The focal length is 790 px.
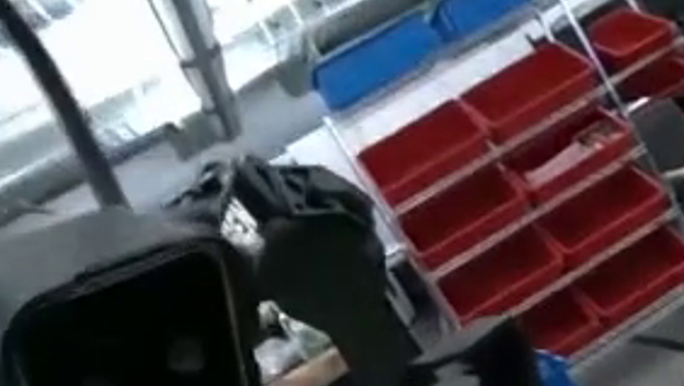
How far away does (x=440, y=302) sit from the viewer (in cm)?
338.3

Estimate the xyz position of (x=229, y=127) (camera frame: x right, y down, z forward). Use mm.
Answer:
(-596, -355, 4676)

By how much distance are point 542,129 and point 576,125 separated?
0.21m

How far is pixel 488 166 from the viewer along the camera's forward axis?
11.347 ft

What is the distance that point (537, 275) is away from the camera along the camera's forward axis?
10.978ft

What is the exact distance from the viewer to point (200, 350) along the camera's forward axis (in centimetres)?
16.5

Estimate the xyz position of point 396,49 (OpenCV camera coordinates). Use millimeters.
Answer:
(253, -619, 3511)

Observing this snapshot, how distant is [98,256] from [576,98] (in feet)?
11.57

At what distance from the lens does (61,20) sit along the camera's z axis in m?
3.73

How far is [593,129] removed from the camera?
350.0 cm

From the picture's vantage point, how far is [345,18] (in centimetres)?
450.0

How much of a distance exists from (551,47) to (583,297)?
3.840 feet

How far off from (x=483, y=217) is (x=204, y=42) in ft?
4.64

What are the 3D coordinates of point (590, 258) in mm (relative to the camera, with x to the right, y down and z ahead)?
(1101, 286, 3341)

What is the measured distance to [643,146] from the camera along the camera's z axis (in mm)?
3432

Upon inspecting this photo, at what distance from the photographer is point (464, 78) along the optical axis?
364.1 cm

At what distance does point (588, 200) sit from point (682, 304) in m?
0.67
